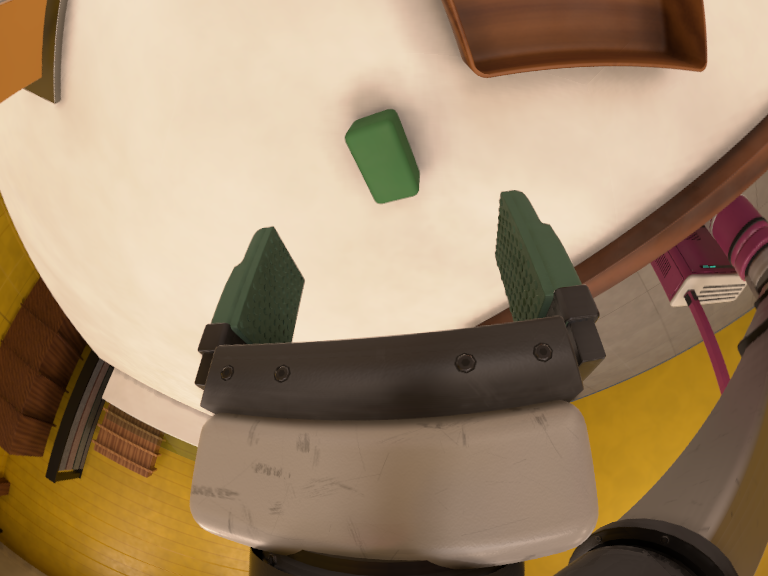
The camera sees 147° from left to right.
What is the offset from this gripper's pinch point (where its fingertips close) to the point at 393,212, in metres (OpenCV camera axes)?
(0.007, -0.055, 0.169)

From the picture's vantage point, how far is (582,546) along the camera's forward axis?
72 mm

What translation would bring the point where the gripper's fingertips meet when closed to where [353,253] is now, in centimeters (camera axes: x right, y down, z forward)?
(-3.8, -1.9, 22.1)

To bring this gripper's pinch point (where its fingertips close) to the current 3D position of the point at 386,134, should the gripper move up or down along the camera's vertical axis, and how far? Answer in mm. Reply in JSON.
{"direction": "up", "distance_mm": 89}

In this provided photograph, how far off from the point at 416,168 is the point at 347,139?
6.7 cm

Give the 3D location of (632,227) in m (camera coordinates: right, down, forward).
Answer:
(0.282, -0.069, 0.254)

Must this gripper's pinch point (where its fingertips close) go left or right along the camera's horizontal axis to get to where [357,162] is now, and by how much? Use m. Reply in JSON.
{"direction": "left", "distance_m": 0.023}

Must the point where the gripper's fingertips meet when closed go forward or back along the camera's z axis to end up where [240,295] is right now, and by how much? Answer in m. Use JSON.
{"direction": "back", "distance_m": 0.030}

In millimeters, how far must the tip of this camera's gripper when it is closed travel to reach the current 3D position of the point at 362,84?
159

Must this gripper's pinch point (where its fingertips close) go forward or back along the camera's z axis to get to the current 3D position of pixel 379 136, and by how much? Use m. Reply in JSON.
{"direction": "forward", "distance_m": 0.068}

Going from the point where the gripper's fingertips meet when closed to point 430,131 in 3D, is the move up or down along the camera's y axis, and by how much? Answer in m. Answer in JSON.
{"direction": "up", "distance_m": 0.110}

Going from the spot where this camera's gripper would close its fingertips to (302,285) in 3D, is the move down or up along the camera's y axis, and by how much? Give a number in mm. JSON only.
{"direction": "down", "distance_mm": 20}

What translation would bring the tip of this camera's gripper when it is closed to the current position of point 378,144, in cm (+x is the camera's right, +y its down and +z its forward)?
(-0.6, -8.4, 7.3)

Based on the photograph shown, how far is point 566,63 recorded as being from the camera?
122mm

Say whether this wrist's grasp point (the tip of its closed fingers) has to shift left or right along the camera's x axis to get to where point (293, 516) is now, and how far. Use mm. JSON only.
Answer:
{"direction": "left", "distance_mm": 21}

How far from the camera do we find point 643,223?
0.24 meters

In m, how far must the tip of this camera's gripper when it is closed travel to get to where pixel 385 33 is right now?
0.17

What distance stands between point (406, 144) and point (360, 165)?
0.04 metres

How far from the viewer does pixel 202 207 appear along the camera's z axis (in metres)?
0.32

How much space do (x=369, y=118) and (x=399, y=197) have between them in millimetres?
69
